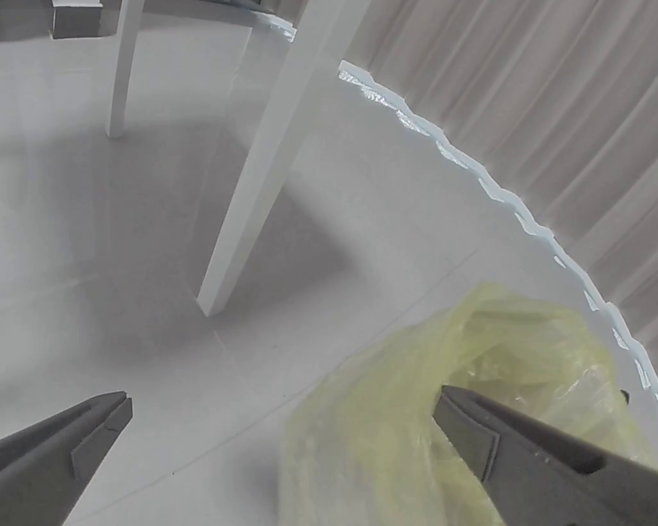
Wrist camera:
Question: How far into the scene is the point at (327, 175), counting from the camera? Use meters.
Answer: About 0.709 m from the camera.

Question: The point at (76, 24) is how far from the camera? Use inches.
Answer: I'd estimate 23.4 in.

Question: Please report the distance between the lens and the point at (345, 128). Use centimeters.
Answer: 94.1 cm.

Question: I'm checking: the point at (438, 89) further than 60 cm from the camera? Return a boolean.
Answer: True

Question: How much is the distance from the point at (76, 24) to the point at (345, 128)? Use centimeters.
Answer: I get 83.4 cm.

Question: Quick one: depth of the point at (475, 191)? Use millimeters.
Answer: The depth is 1121 mm.

